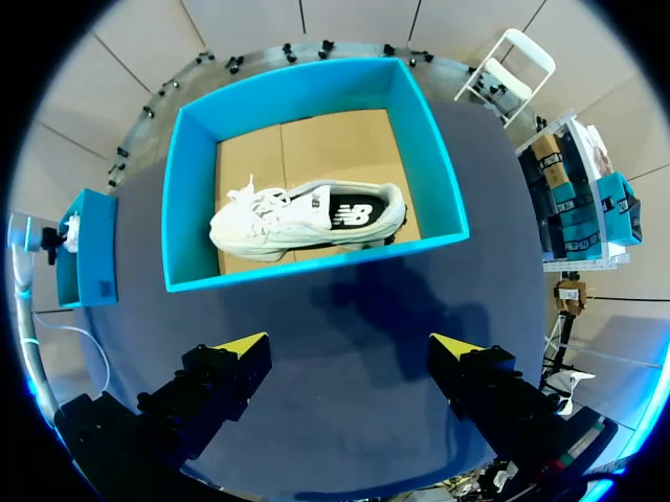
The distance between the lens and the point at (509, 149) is 38.0 cm.
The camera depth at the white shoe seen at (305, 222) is 24.4 cm.
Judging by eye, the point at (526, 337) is 35.4 cm from the camera.
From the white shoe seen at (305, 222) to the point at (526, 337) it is 51.1 cm.
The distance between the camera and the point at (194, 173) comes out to 28.0 cm.
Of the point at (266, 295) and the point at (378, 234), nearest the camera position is the point at (378, 234).
